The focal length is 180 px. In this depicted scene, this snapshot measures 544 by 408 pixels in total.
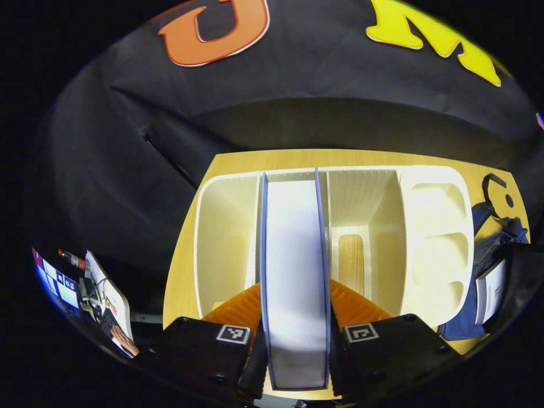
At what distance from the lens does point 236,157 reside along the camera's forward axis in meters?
0.519

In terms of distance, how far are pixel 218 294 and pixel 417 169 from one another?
314 mm

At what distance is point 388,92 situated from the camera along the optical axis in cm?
22.8

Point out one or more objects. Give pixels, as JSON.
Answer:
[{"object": "screen", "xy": [55, 280]}]

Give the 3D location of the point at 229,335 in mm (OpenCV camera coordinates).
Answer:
(-23, 69, 61)

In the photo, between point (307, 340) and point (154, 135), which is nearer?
point (307, 340)

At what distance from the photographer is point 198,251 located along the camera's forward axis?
0.656 feet

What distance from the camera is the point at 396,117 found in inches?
10.72

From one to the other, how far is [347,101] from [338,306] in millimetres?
385

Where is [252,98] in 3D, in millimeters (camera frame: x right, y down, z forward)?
(-53, -268, 337)

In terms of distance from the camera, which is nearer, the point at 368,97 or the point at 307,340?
the point at 307,340

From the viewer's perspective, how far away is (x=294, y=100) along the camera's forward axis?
320 millimetres

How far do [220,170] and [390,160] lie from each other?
0.470 meters

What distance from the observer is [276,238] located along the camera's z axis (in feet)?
0.437

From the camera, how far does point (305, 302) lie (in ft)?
0.334

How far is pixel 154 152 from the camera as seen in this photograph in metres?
0.546

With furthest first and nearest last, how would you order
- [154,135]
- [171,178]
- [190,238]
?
1. [171,178]
2. [154,135]
3. [190,238]

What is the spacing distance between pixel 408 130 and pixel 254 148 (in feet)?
1.383
